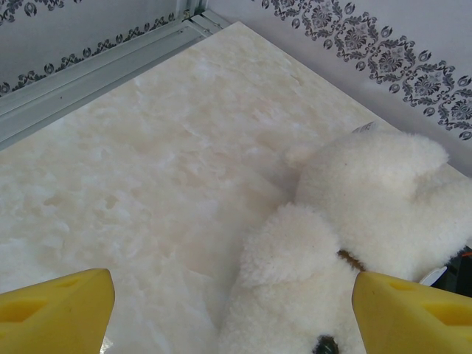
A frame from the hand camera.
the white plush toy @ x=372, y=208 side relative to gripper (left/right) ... right
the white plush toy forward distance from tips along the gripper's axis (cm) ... 11
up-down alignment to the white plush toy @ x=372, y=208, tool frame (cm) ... down 4
